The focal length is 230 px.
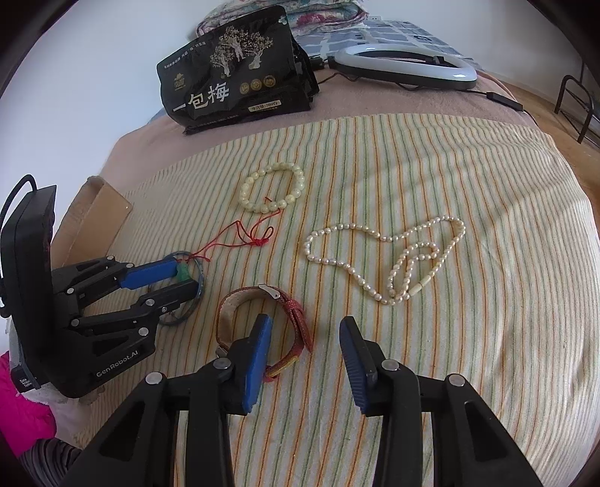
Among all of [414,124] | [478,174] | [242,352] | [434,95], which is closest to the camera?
[242,352]

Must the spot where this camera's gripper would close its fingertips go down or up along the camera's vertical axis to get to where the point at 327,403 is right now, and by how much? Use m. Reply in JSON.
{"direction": "down", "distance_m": 0.047}

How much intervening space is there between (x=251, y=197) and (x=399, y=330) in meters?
0.161

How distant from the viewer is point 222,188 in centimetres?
21.6

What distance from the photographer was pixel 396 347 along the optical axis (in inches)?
4.70

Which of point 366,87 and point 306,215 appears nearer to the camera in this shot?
point 306,215

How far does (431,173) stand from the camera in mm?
158

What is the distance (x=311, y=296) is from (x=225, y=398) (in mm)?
92

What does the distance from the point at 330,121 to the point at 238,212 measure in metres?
0.142

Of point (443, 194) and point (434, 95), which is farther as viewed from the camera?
point (434, 95)

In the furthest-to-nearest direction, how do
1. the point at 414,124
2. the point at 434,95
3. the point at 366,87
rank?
the point at 366,87 > the point at 434,95 > the point at 414,124

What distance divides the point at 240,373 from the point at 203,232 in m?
0.157

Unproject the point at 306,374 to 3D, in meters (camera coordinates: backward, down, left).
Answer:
(-0.127, 0.069, -0.003)

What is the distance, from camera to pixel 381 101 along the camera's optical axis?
0.225 meters

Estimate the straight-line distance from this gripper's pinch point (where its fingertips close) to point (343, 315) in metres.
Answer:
0.025

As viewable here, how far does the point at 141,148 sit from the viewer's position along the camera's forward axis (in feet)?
1.255

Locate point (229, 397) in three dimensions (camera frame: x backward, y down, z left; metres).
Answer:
(-0.061, 0.043, 0.023)

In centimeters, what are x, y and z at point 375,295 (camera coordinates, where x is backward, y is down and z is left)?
(-13.3, 2.1, -4.5)

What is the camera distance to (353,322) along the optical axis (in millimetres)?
112

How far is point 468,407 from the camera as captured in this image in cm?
4.9

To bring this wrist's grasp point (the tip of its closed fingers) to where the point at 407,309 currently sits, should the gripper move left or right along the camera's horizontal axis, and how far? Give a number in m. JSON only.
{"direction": "right", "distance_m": 0.063}

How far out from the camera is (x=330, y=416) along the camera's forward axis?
112 millimetres

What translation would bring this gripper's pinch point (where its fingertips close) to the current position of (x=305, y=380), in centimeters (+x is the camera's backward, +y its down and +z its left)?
(0.4, 3.5, -0.1)

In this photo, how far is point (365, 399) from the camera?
66 millimetres

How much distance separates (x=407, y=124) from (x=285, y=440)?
289 mm

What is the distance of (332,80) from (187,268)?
339mm
